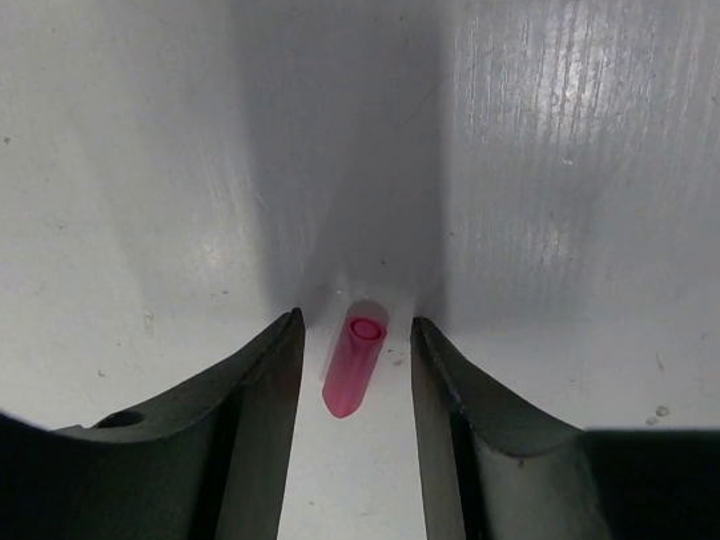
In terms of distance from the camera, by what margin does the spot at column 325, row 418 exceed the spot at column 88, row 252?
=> 27 millimeters
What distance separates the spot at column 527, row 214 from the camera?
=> 130 millimeters
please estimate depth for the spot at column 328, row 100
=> 120 millimeters
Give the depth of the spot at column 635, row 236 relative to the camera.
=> 130 millimeters
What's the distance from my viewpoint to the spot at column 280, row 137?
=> 126 millimeters
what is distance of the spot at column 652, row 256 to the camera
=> 133 millimeters
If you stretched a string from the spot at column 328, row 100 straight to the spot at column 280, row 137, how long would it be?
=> 15 millimeters
